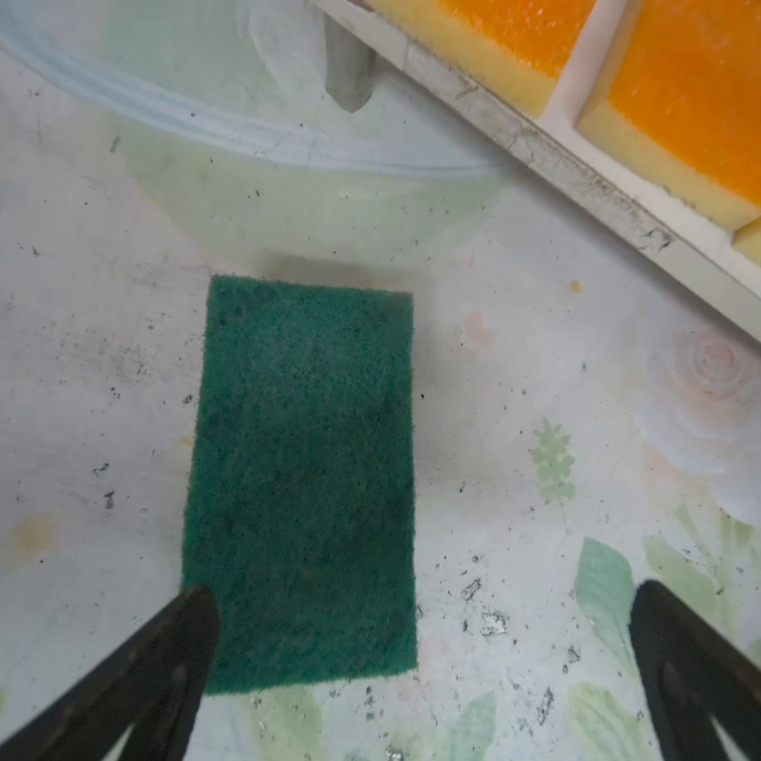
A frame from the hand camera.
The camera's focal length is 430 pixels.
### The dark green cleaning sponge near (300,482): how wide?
67 mm

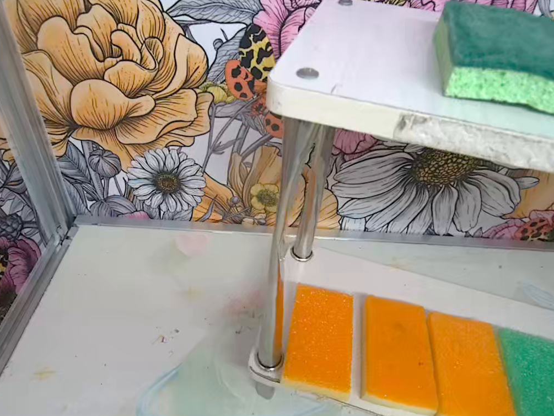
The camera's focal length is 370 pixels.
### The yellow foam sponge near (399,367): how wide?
71 mm

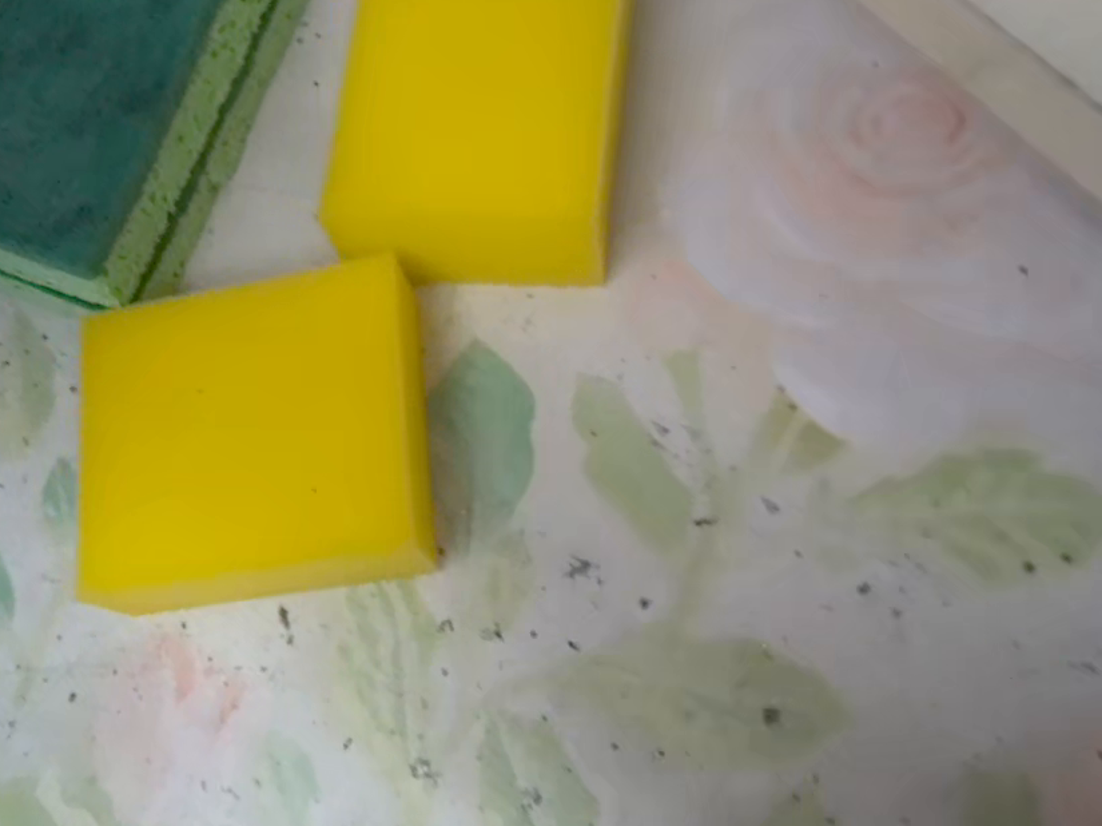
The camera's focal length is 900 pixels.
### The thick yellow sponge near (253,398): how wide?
88 mm

